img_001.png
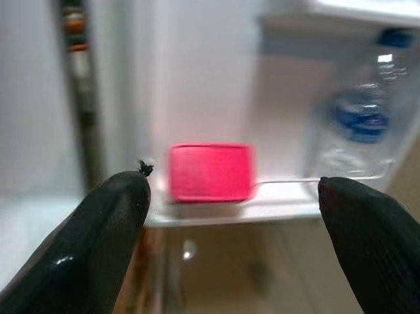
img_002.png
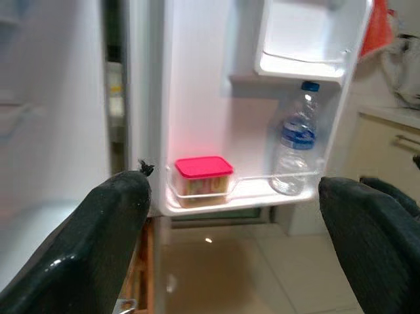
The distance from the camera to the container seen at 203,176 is 16 in.
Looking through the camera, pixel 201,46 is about 15 in away.
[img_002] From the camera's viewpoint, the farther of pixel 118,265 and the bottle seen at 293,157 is the bottle seen at 293,157.
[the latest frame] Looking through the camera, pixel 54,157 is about 15 in away.
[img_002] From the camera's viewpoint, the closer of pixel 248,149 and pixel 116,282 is pixel 116,282.
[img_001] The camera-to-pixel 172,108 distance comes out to 10 in.
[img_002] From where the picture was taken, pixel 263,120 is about 18 in away.
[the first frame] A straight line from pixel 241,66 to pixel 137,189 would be 8 in long.
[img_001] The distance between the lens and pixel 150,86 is 9 in.
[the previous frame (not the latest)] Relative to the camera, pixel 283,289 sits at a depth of 36 in.
